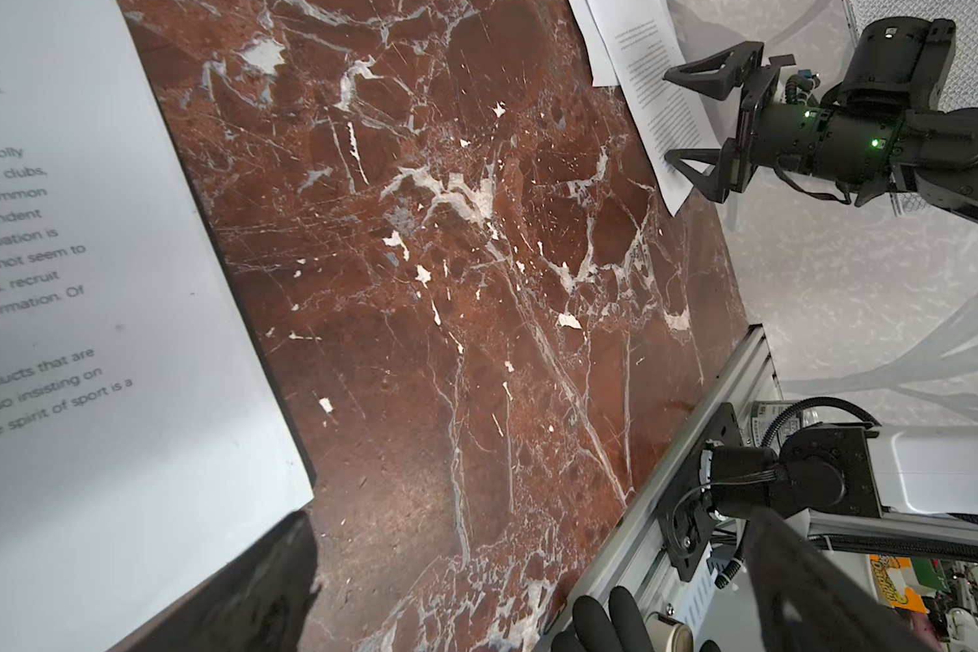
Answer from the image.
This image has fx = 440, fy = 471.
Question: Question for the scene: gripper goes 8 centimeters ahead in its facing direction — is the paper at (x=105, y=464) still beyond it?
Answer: nope

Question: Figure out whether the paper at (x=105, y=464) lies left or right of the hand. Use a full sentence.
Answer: To bring the tool in line with the paper at (x=105, y=464), nudge it left.

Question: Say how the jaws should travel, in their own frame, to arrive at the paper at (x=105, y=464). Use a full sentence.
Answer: Shift 13.9 centimeters to the left, 2.6 centimeters down and 4.5 centimeters forward.

